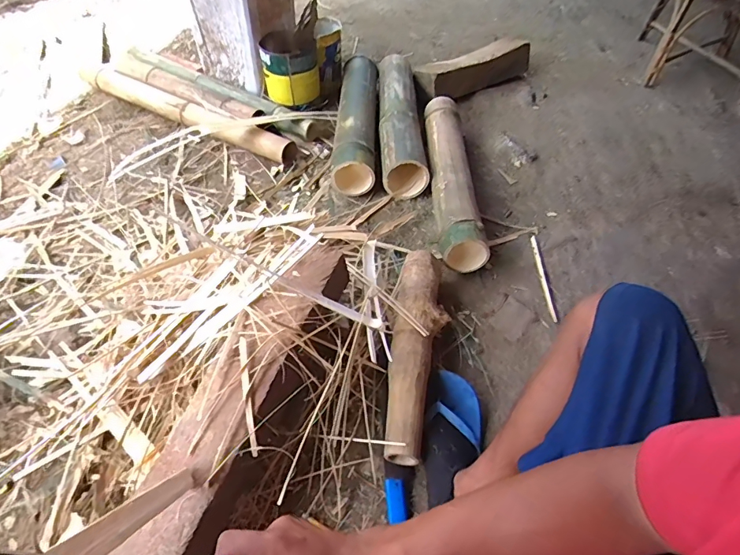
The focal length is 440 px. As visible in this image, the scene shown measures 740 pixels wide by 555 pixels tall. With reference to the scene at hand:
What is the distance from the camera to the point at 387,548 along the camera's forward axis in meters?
0.373

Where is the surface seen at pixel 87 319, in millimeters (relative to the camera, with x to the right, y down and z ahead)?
(-560, 84, 876)

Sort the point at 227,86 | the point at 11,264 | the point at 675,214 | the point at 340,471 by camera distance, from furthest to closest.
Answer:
the point at 227,86 > the point at 675,214 > the point at 11,264 > the point at 340,471

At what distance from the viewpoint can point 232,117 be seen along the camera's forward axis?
1339mm

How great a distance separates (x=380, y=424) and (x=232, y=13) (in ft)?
4.261

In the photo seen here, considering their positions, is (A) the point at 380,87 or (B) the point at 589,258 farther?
(A) the point at 380,87

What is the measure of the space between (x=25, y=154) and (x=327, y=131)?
918 millimetres

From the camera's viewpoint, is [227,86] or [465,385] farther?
[227,86]

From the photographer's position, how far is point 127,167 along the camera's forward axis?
1263 mm

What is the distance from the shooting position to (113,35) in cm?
194.3

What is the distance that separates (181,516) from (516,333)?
0.701 m

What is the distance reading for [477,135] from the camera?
1.446 meters

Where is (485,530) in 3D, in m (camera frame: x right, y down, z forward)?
(0.092, 0.202, 0.353)

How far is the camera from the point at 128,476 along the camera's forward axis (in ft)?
2.359

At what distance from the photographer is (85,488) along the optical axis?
72.3cm

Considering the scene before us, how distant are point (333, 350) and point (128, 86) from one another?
129.4 cm

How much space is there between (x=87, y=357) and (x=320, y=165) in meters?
0.775

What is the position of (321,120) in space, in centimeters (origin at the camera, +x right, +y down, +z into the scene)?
(-15.4, -50.5, 141.9)

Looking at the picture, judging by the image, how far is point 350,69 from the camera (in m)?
1.514

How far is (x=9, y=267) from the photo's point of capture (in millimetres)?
1009

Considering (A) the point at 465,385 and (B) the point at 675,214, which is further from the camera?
(B) the point at 675,214

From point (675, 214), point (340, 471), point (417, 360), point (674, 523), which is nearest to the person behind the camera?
point (674, 523)

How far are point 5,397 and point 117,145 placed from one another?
0.824 metres
